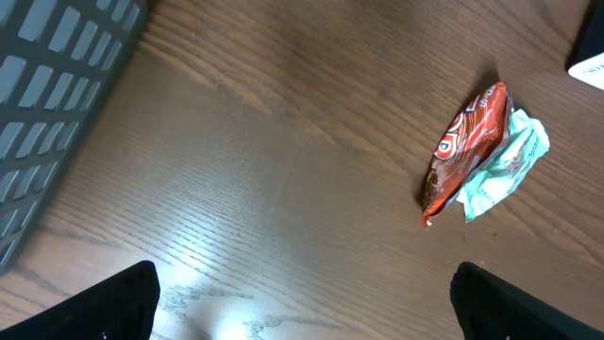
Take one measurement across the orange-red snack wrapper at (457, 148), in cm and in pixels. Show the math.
Physical span ≈ 4.8 cm
Opposite edges: (443, 135), (477, 166)
Span in pixels = sqrt((477 - 443)^2 + (166 - 135)^2) = 46 px
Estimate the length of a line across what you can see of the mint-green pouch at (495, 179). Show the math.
Physical span ≈ 12.5 cm
Opposite edges: (466, 221), (538, 120)
Span in pixels = sqrt((538 - 466)^2 + (221 - 120)^2) = 124 px
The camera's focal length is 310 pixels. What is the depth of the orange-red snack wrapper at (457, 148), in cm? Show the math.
Depth = focal length * physical span / span in pixels = 310 * 4.8 / 46 = 32.3 cm
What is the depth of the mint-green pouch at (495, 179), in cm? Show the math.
Depth = focal length * physical span / span in pixels = 310 * 12.5 / 124 = 31.2 cm
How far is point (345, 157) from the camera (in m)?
0.324
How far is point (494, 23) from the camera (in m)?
0.331
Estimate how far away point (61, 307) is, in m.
0.064
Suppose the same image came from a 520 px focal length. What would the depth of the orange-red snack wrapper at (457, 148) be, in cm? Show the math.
Depth = focal length * physical span / span in pixels = 520 * 4.8 / 46 = 54.3 cm
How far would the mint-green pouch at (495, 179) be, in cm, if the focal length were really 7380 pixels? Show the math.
Depth = focal length * physical span / span in pixels = 7380 * 12.5 / 124 = 744.0 cm
